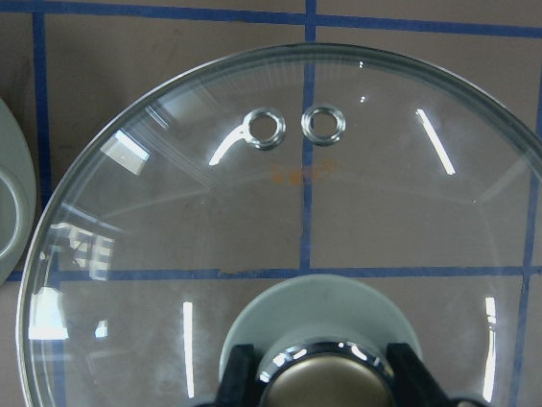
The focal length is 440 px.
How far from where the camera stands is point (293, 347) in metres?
0.127

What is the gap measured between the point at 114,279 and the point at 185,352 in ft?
0.166

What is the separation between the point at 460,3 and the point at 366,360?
39.1cm

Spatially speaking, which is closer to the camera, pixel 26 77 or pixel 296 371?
pixel 296 371

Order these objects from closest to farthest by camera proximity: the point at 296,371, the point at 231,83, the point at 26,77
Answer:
1. the point at 296,371
2. the point at 231,83
3. the point at 26,77

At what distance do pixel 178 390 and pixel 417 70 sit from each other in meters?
0.182

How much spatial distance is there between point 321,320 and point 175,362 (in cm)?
11.1

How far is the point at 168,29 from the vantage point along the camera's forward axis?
392 mm

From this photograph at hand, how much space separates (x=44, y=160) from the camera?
1.322ft

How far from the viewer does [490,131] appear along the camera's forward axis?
177 mm

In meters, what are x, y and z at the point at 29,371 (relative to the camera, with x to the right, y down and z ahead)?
(-0.093, 0.065, 0.175)

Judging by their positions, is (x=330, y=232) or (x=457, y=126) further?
(x=330, y=232)

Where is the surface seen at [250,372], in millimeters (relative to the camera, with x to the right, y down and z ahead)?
(-6, 54, 142)

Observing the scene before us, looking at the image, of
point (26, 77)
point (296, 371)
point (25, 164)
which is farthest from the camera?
point (26, 77)

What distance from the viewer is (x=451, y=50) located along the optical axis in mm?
409

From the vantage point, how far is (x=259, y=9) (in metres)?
0.394

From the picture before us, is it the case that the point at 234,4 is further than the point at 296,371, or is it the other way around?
the point at 234,4

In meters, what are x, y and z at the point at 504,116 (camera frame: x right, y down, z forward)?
(0.091, -0.034, 0.169)

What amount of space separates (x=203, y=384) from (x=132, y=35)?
0.994 ft

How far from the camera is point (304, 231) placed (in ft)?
1.236

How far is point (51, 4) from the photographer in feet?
1.258

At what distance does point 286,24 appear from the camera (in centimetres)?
39.7
